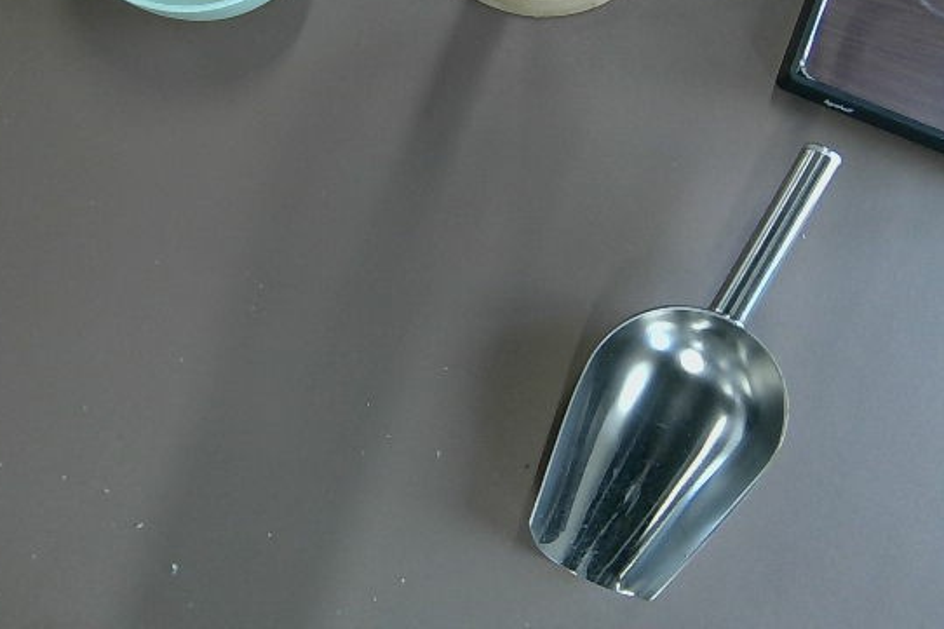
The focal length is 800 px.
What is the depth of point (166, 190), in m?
0.426
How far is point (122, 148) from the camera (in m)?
0.429
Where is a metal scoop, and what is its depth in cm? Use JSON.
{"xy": [678, 410], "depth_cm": 38.9}
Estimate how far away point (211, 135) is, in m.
0.431
